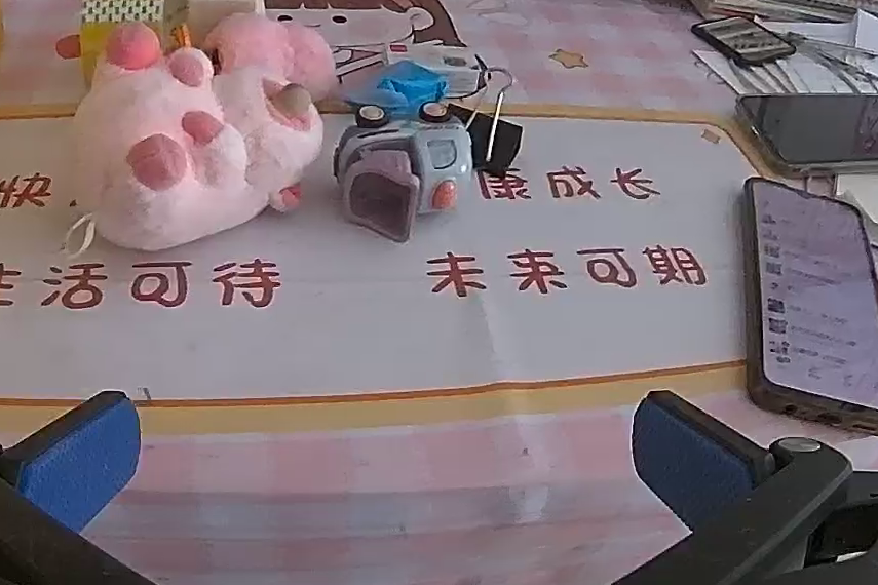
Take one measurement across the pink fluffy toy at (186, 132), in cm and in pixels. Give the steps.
Physical size ≈ 10.3 cm
Opposite edges: (73, 134), (322, 131)
Size in pixels = √((322 - 73)² + (134 - 131)²) = 249 px
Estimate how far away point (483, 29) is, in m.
0.517
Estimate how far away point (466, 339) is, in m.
0.299
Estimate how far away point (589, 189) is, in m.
0.384
